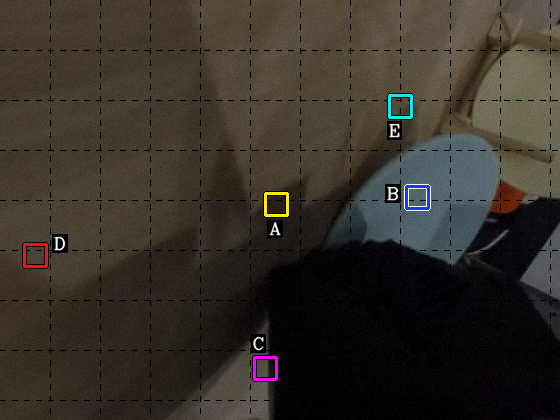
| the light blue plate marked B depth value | 21.1 centimetres |
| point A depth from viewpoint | 12.9 centimetres |
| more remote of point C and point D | point C |
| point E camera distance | 19.9 centimetres |
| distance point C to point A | 11.9 centimetres |
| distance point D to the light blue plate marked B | 18.1 centimetres |
